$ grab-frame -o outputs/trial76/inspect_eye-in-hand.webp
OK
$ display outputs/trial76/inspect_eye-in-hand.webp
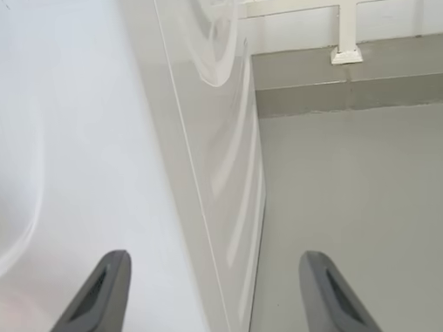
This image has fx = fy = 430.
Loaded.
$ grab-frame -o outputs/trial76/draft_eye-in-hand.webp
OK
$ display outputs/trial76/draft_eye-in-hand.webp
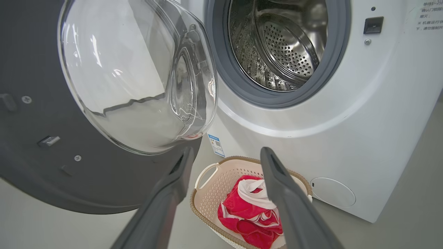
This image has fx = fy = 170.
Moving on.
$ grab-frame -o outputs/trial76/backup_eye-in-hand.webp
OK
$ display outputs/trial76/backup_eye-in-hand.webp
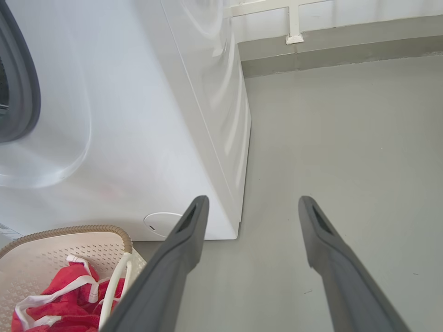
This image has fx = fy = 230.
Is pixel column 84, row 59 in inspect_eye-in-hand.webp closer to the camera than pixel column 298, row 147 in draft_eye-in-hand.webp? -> Yes.
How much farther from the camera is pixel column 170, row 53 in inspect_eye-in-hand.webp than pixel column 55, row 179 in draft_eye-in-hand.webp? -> 10.8 cm.
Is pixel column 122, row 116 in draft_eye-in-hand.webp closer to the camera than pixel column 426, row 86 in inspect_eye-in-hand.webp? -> Yes.
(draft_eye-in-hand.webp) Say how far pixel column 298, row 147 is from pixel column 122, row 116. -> 39.4 cm.
